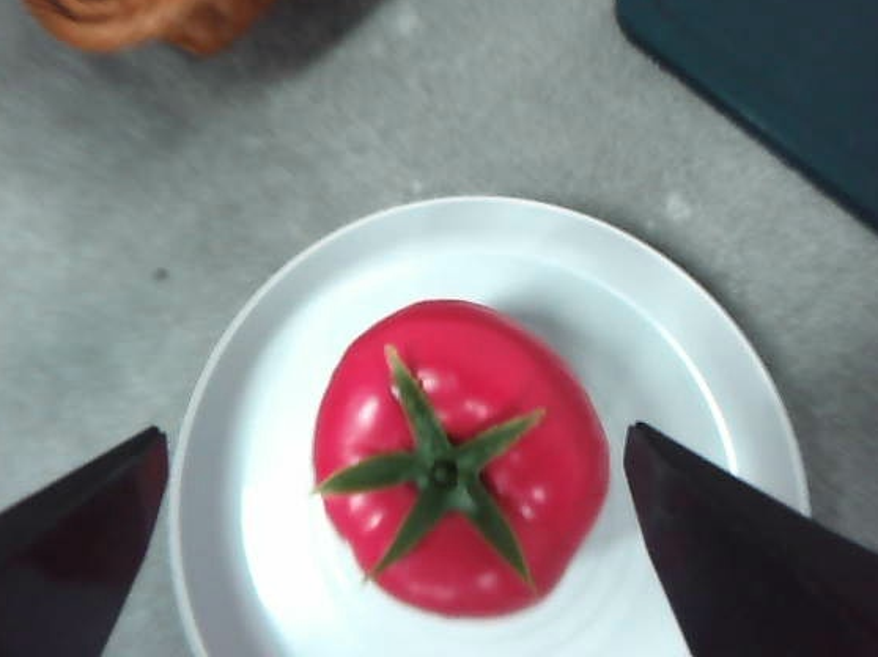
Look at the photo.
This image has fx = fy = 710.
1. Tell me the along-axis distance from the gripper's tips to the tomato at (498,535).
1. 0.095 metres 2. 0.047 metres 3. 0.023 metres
3
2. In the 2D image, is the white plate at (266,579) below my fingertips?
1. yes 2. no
1
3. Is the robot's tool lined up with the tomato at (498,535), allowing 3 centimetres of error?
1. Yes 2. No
2
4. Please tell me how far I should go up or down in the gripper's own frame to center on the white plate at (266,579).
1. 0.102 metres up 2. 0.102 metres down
2
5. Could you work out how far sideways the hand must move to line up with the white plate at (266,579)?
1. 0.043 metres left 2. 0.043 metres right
1
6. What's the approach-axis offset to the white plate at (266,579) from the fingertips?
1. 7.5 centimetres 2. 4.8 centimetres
1
